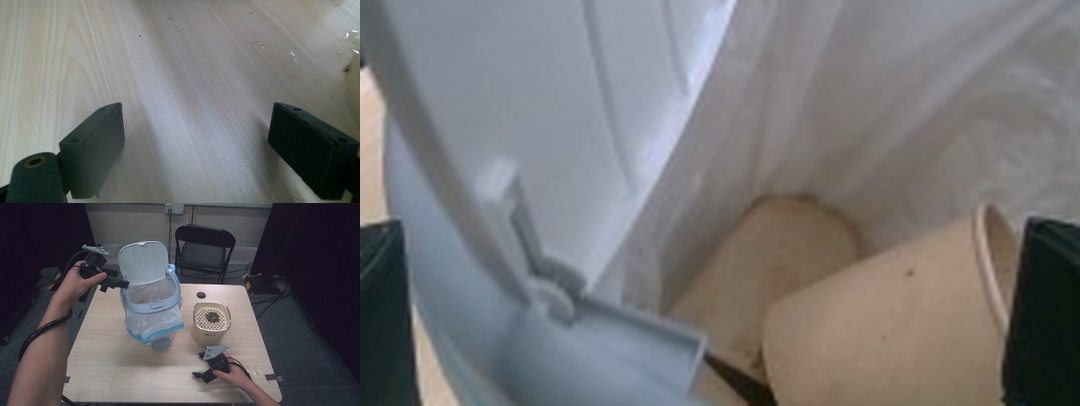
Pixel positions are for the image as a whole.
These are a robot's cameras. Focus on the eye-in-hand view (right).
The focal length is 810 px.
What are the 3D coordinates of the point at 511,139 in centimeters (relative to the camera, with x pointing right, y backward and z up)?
(-3.3, -12.5, 1.0)

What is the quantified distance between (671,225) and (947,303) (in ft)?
0.403

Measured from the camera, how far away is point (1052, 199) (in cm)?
28.8

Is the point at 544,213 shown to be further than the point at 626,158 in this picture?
No

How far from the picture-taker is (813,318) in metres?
0.284

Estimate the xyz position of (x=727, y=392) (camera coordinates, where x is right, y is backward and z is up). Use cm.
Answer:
(0.2, -30.1, -7.1)

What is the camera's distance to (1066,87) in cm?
26.2

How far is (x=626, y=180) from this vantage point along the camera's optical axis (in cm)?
17.2

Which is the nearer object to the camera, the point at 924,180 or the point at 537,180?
the point at 537,180

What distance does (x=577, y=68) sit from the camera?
0.144 meters

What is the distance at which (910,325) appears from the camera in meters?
0.258

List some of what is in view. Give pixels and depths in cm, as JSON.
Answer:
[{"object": "tan paper cup", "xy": [888, 344], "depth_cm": 26.2}]

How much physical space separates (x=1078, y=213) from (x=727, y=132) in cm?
12.7

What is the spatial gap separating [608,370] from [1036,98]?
0.197 m

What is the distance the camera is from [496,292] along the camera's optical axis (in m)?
0.130

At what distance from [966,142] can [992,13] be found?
0.188ft

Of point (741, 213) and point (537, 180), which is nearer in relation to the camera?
point (537, 180)

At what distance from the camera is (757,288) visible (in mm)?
332
